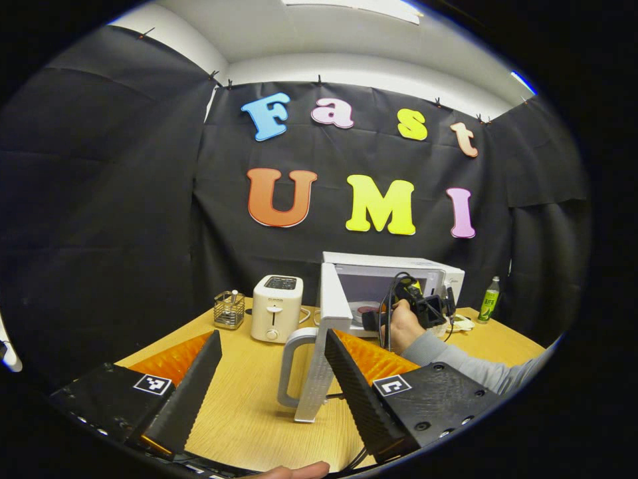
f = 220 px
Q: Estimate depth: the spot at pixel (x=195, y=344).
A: It's about 10.0 centimetres away.
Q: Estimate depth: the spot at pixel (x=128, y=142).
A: It's about 43.6 centimetres away.
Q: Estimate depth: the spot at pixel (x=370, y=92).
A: It's about 88.8 centimetres away.
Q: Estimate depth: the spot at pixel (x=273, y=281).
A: It's about 55.3 centimetres away.
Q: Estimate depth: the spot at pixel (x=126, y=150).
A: It's about 44.0 centimetres away.
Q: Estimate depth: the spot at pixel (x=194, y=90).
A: It's about 65.0 centimetres away.
